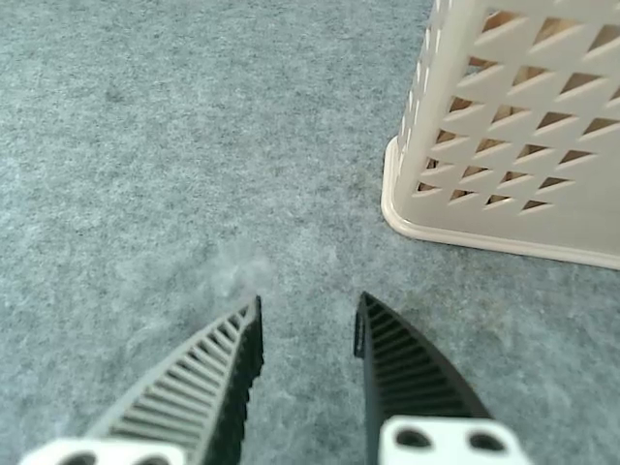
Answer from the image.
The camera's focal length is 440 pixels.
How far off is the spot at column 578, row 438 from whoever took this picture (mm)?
~170 mm.
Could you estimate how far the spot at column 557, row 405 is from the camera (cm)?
~17.7 cm.
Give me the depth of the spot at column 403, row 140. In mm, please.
~208 mm.
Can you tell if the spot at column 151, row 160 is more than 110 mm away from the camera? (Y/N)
Y.
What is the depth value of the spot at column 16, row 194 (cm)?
~22.3 cm.
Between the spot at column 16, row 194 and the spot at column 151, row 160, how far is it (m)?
~0.068 m.
